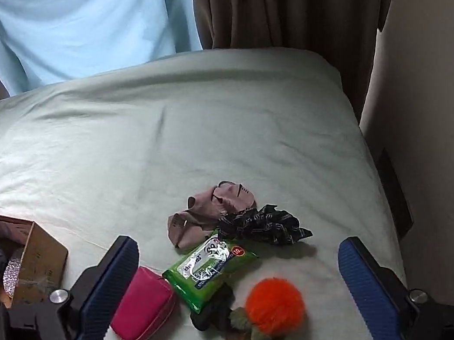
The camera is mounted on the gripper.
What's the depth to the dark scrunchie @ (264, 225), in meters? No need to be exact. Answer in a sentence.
The dark scrunchie @ (264, 225) is at a depth of 0.34 meters.
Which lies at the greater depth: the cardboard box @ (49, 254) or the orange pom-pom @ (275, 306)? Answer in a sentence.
Checking the cardboard box @ (49, 254) against the orange pom-pom @ (275, 306), the farther from the camera turns out to be the cardboard box.
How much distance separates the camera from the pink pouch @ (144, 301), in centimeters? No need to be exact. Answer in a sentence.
Seen from the camera, the pink pouch @ (144, 301) lies at a depth of 29 centimeters.
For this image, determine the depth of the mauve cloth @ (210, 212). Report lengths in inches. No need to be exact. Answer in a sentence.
The camera is separated from the mauve cloth @ (210, 212) by 15 inches.
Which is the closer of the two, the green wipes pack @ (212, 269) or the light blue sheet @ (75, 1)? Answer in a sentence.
Checking the green wipes pack @ (212, 269) against the light blue sheet @ (75, 1), the one with less depth is the green wipes pack.
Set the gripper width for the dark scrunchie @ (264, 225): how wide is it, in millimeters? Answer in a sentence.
Edge to edge, the dark scrunchie @ (264, 225) spans 52 millimeters.
